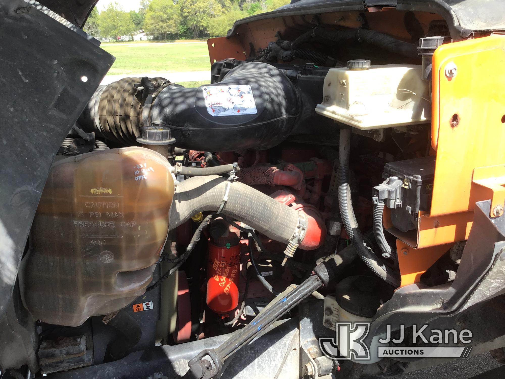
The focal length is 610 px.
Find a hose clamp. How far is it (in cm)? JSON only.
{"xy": [296, 237], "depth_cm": 133.9}
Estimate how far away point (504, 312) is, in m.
1.282
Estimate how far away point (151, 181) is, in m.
1.027
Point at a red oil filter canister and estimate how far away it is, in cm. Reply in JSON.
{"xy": [223, 277], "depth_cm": 141.9}
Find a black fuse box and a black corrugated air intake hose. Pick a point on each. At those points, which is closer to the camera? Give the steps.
Black fuse box: pixel (407, 190), depth ≈ 111.0 cm
Black corrugated air intake hose: pixel (202, 110), depth ≈ 125.2 cm
Depths: 111.0 < 125.2
Answer: black fuse box
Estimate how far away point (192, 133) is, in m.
1.259
